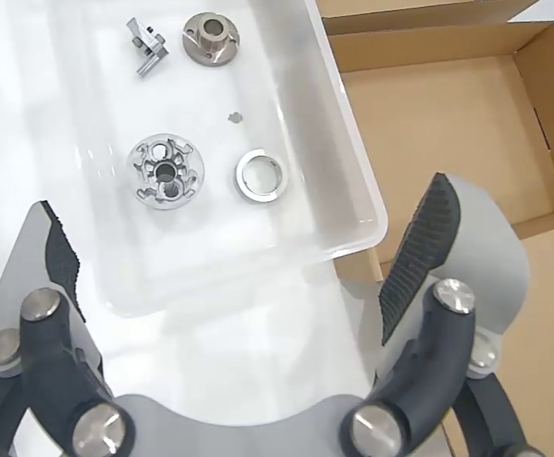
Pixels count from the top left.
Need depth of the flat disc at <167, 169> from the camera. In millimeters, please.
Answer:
275 millimeters
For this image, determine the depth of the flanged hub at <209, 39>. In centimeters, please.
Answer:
31.6 centimeters
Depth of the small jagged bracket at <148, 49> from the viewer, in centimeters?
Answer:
31.1 centimeters
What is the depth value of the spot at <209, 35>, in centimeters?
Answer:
31.5 centimeters
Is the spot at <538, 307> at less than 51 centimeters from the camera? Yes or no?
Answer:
Yes
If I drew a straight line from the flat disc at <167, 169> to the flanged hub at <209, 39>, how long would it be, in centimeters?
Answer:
13.7 centimeters
